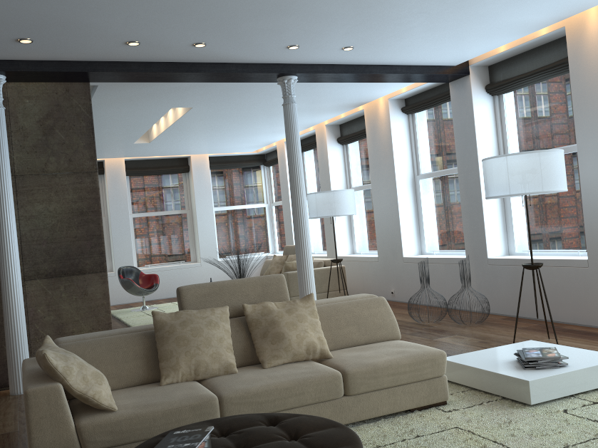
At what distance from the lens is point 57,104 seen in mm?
6112

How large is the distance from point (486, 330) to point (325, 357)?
122 inches

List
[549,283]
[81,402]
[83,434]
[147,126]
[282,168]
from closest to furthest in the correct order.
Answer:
[83,434] → [81,402] → [549,283] → [147,126] → [282,168]

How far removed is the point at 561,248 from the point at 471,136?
169cm

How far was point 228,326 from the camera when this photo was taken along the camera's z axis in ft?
13.5

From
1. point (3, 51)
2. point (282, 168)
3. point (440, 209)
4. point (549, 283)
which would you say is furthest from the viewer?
point (282, 168)

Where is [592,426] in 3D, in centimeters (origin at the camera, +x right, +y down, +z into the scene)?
(162, 112, 355)

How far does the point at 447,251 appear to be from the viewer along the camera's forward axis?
8818 millimetres

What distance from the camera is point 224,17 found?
5050 mm

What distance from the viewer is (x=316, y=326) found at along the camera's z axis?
4.27 m

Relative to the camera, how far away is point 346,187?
37.1 feet

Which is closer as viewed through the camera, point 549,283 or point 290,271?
point 549,283

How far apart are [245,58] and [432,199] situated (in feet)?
12.9

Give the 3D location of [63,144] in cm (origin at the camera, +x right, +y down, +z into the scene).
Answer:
(-232, -78, 612)

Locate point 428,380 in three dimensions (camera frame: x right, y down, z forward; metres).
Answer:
(0.83, 1.01, 4.11)

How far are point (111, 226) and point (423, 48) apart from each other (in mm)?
8261

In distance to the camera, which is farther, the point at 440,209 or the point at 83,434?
the point at 440,209

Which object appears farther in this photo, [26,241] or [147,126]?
[147,126]

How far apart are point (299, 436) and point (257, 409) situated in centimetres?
84

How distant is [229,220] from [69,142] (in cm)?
815

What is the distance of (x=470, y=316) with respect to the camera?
698cm

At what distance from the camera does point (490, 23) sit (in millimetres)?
5988

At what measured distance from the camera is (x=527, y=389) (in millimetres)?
3984
